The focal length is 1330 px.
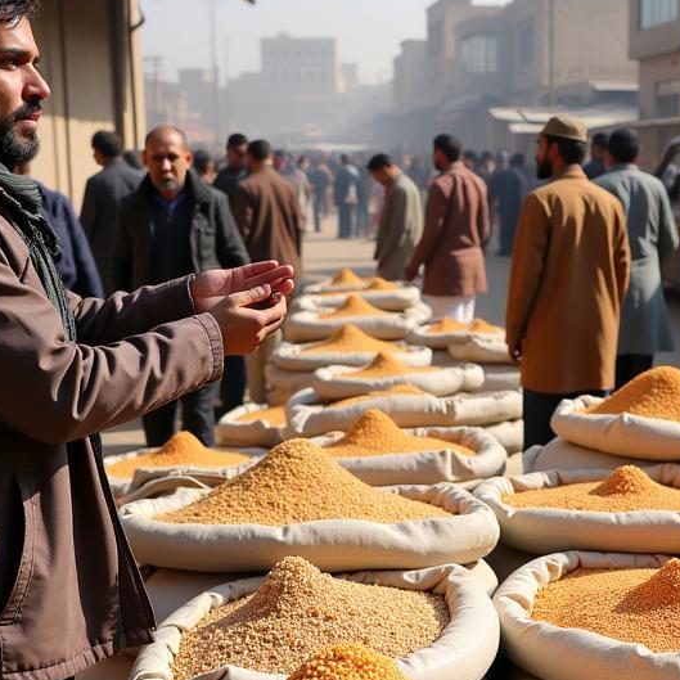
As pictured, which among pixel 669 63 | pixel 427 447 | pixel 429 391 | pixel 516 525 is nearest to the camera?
pixel 516 525

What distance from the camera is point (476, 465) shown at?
13.4ft

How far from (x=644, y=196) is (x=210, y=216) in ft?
7.76

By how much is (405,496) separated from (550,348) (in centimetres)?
215

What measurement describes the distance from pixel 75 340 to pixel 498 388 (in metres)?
4.37

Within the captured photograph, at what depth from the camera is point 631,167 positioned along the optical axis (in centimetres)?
721

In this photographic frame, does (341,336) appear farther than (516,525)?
Yes

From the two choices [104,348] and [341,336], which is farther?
[341,336]

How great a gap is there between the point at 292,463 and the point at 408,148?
77610 millimetres

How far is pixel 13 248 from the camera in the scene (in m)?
2.07

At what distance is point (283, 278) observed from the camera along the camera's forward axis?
8.05ft

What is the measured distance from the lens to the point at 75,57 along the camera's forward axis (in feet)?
50.0

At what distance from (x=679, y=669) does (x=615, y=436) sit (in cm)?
158

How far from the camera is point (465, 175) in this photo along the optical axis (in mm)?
8936

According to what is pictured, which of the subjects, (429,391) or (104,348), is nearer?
(104,348)

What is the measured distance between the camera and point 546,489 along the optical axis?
3.84m

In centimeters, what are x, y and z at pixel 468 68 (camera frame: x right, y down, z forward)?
(663, -1382, 6914)

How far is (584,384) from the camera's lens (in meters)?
5.56

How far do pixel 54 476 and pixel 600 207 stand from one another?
3.95 meters

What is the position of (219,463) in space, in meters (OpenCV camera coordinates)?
(-0.40, 0.41, 4.42)

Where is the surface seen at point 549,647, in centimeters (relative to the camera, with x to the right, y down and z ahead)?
(42, 62, 261)

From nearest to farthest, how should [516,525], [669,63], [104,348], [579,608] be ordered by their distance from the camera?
[104,348] < [579,608] < [516,525] < [669,63]

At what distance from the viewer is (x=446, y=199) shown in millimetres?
8813
